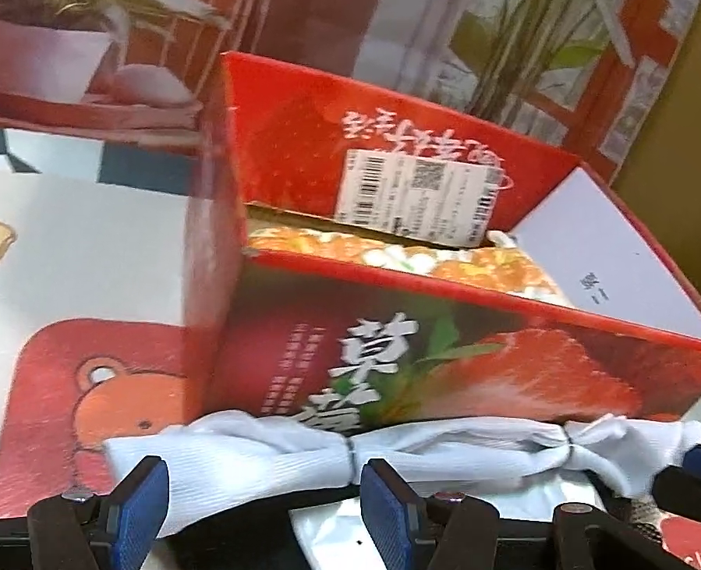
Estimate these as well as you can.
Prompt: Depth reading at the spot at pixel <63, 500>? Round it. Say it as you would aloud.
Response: four inches

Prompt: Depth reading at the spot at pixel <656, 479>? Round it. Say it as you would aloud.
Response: ten inches

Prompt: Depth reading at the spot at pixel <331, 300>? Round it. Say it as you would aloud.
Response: eight inches

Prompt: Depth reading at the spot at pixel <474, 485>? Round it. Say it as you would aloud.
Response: ten inches

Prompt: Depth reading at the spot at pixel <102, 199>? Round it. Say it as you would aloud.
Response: fifteen inches

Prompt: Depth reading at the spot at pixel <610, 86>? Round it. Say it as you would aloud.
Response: twenty-six inches

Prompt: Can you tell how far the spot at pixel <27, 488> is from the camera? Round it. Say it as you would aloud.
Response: eight inches

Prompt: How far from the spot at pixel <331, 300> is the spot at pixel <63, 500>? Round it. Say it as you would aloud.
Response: five inches

